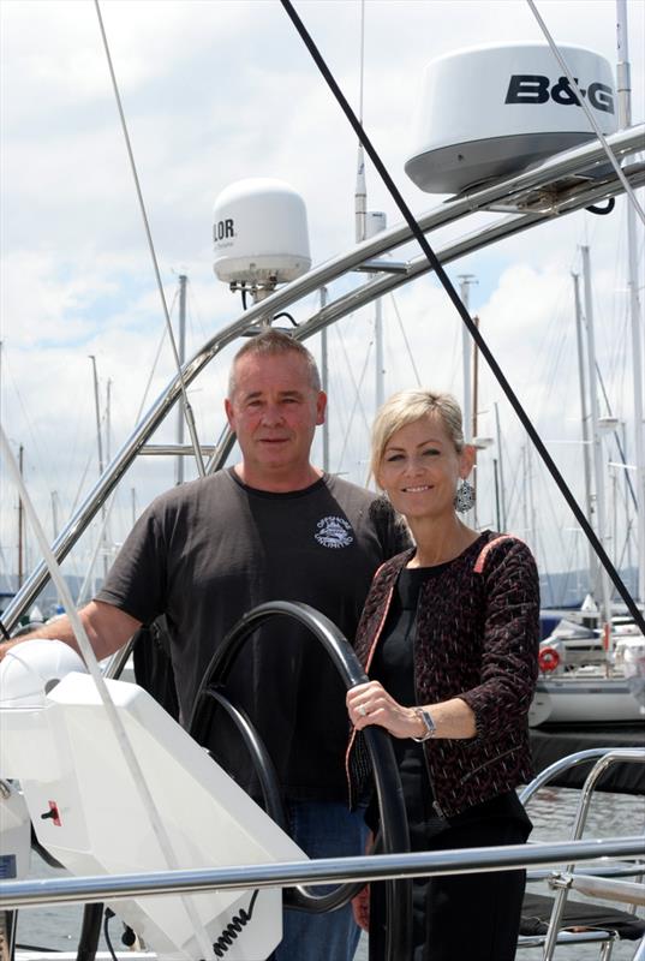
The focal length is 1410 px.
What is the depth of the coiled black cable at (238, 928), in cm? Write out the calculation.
Edges: (259, 891), (214, 951)
Real size: about 11.9 cm
Size in the image = sqrt((259 - 214)^2 + (951 - 891)^2) = 75 px
Depth = focal length * real size / size in the image = 1410 * 11.9 / 75 = 223.7 cm
